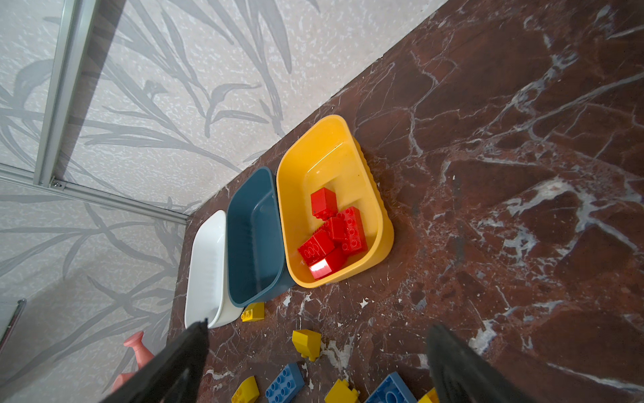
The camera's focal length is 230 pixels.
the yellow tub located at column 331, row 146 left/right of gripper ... Right
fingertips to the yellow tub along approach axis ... 368 millimeters
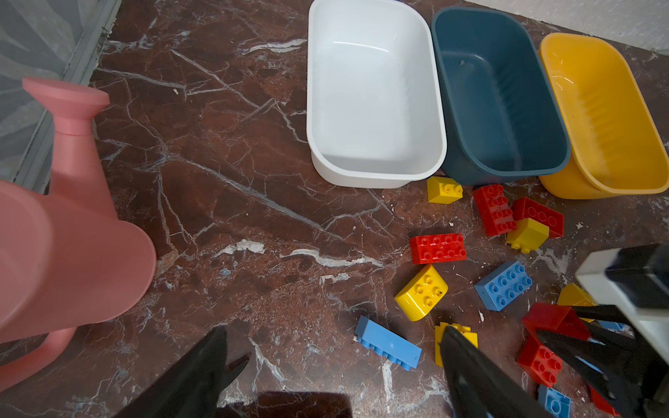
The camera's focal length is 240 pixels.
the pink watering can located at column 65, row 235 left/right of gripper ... Left
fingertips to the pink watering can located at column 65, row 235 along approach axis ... 73 millimeters
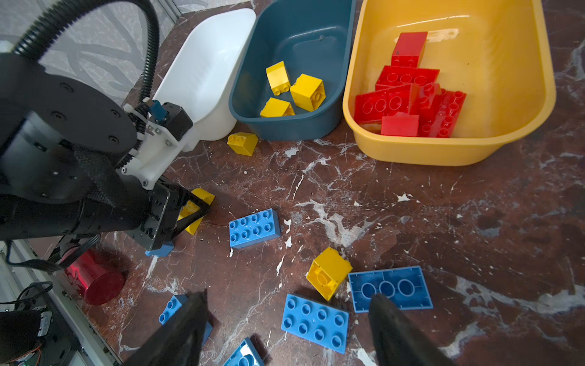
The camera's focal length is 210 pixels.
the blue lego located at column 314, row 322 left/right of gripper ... Right
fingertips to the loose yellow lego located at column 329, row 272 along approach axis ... 84 millimeters
